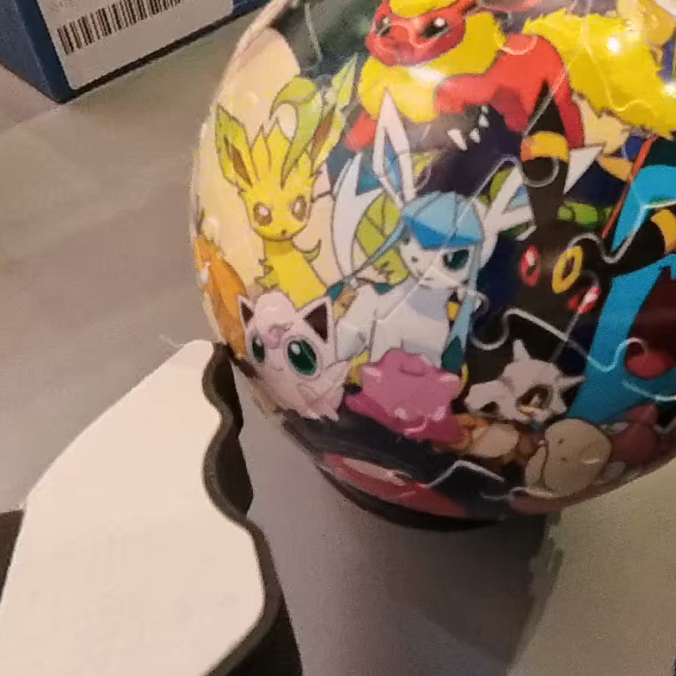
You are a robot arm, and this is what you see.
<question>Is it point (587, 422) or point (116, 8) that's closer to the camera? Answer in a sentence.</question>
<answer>Of point (116, 8) and point (587, 422), the one nearer the lens is point (587, 422).</answer>
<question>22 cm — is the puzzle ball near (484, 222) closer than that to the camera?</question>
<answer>Yes</answer>
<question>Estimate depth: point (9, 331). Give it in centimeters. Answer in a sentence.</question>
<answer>Looking through the camera, point (9, 331) is about 23.4 cm away.</answer>
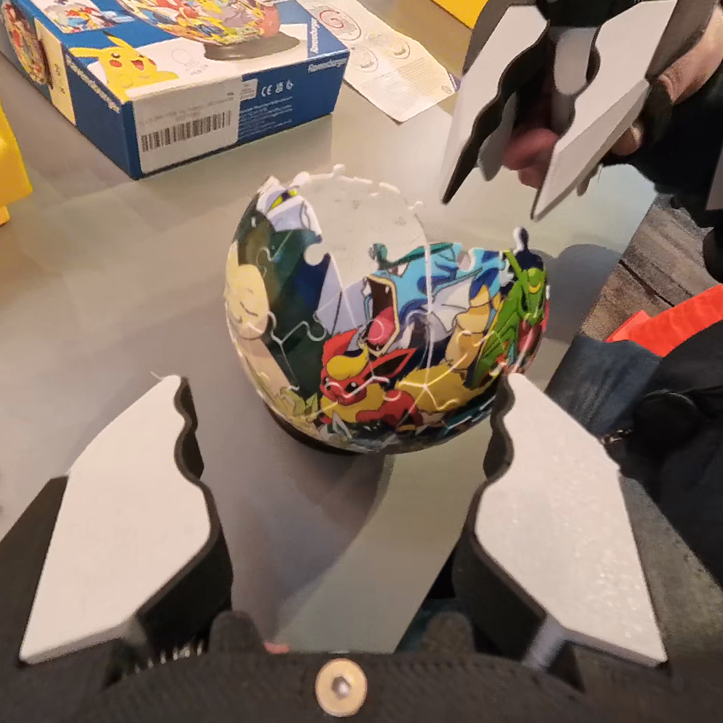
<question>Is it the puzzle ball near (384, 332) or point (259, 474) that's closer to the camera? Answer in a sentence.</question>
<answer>Of point (259, 474) and the puzzle ball near (384, 332), the one nearer the lens is the puzzle ball near (384, 332).</answer>
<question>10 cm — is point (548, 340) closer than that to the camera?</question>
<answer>No</answer>
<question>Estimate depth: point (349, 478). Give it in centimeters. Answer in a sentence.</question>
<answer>Looking through the camera, point (349, 478) is about 20.7 cm away.</answer>
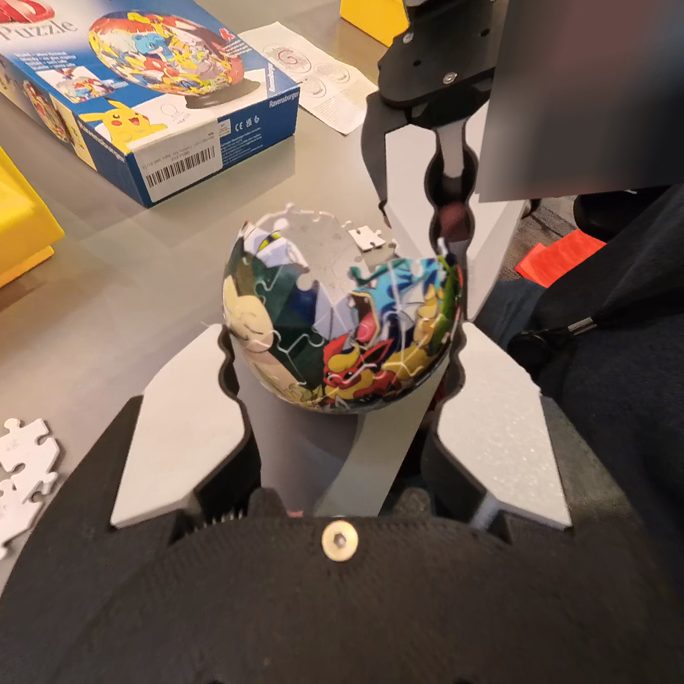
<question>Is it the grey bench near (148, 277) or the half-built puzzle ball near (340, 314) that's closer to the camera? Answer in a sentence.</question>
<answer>Of the half-built puzzle ball near (340, 314) and the grey bench near (148, 277), the one nearer the lens is the half-built puzzle ball.</answer>
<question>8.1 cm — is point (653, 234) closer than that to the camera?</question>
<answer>No</answer>
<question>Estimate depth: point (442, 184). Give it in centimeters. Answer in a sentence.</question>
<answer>Looking through the camera, point (442, 184) is about 17.0 cm away.</answer>
